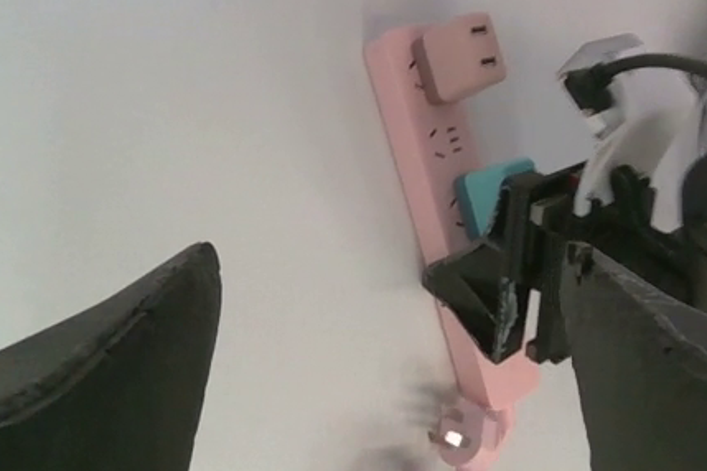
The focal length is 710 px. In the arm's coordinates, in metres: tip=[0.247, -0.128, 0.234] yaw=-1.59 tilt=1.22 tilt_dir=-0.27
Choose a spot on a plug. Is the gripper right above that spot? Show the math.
Plug: at (458, 60)
Spot straight below the gripper: (126, 317)
Offset right in the picture ≈ 0.147 m
Offset up in the picture ≈ 0.140 m
Picture right, in the arm's axes = (cos(yaw), sin(yaw)) = (cos(-1.59), sin(-1.59)) = (-0.019, -1.000)
Picture up, in the arm's axes = (-sin(yaw), cos(yaw)) = (1.000, -0.019)
Move = offset right · picture right + offset up · picture up = 0.147 · (-0.019, -1.000) + 0.140 · (1.000, -0.019) = (0.137, -0.150) m
New position = tip + move = (0.247, -0.128) + (0.137, -0.150) = (0.384, -0.278) m
Distance to move = √(0.137² + (-0.150)²) = 0.203 m
Lined up (within 0.02 m)? 0.203 ≥ 0.02, so no
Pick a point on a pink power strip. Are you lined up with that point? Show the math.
Pink power strip: at (426, 129)
Spot straight below the gripper: (126, 317)
Offset right in the picture ≈ 0.152 m
Offset up in the picture ≈ 0.112 m
Picture right, in the arm's axes = (cos(yaw), sin(yaw)) = (cos(-1.59), sin(-1.59)) = (-0.019, -1.000)
Picture up, in the arm's axes = (-sin(yaw), cos(yaw)) = (1.000, -0.019)
Move = offset right · picture right + offset up · picture up = 0.152 · (-0.019, -1.000) + 0.112 · (1.000, -0.019) = (0.109, -0.154) m
New position = tip + move = (0.247, -0.128) + (0.109, -0.154) = (0.356, -0.282) m
Distance to move = √(0.109² + (-0.154)²) = 0.189 m
Lined up (within 0.02 m)? 0.189 ≥ 0.02, so no
